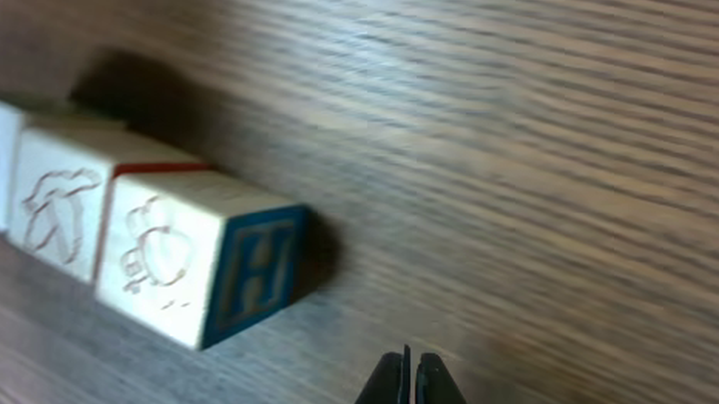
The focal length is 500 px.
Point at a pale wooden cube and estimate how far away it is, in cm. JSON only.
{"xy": [205, 233], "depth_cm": 9.8}
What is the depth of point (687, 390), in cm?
9.7
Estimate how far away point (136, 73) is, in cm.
14.1
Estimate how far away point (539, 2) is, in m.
0.102
